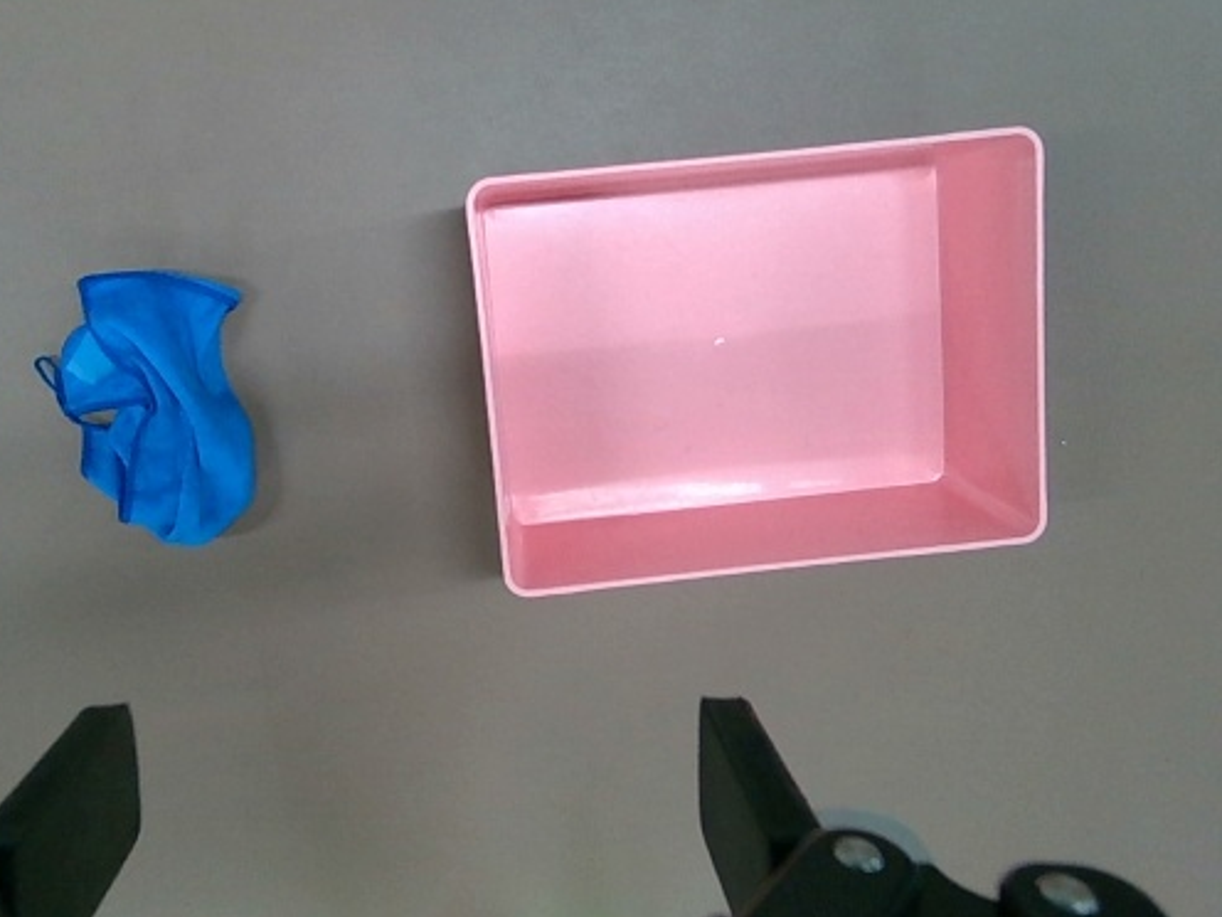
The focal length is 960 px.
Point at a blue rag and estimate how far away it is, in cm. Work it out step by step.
Pixel: (139, 378)
Opposite edges: (132, 271), (156, 533)
Apparent size = sqrt((156 - 132)^2 + (533 - 271)^2) = 263 px
Real size: about 17.1 cm
Distance = focal length * real size / apparent size = 960 * 17.1 / 263 = 62.4 cm
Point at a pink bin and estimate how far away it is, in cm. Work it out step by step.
Pixel: (762, 361)
Opposite edges: (487, 389), (1041, 336)
Apparent size = sqrt((1041 - 487)^2 + (389 - 336)^2) = 557 px
Real size: about 33.3 cm
Distance = focal length * real size / apparent size = 960 * 33.3 / 557 = 57.4 cm
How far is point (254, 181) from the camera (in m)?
0.616
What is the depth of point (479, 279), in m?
0.541
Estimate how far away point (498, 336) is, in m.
0.630
